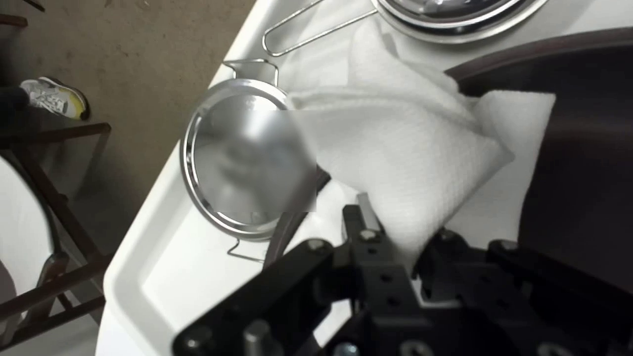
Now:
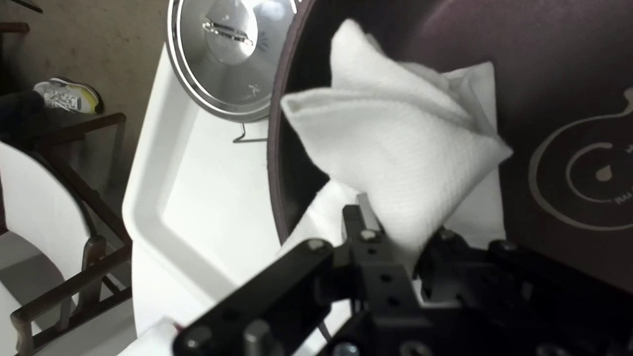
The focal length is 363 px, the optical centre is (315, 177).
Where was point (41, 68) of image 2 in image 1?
[32, 64]
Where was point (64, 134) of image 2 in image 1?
[44, 137]
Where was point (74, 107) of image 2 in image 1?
[59, 109]
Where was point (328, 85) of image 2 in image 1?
hidden
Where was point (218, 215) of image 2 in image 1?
[200, 294]
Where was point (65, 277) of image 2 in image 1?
[17, 288]
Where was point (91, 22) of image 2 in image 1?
[93, 31]
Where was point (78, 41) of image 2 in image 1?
[75, 46]
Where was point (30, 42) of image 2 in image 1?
[26, 38]
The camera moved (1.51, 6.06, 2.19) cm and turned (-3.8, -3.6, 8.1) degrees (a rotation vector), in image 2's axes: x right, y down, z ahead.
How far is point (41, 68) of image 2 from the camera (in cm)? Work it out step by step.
Same point in image 1: (32, 64)
Lens distortion: small
Corrected for the turn = (32, 64) rotated by (3.8, 3.6, -8.1) degrees = (48, 82)
Parallax in y = 82 - 68 = 14 px
Pixels from centre = 82 - 177 = -95 px
Depth = (focal length * move down - pixels from centre * move ahead) / parallax = (363 * 6.06 - (-95) * 2.19) / 14 = (2199.78 - (-208.05)) / 14 = 2407.83 / 14 = 172.0 cm
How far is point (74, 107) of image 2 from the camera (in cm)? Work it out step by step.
Same point in image 1: (59, 109)
Lens distortion: small
Corrected for the turn = (59, 109) rotated by (3.8, 3.6, -8.1) degrees = (81, 122)
Parallax in y = 122 - 107 = 15 px
Pixels from centre = 122 - 177 = -55 px
Depth = (focal length * move down - pixels from centre * move ahead) / parallax = (363 * 6.06 - (-55) * 2.19) / 15 = (2199.78 - (-120.45)) / 15 = 2320.23 / 15 = 154.7 cm
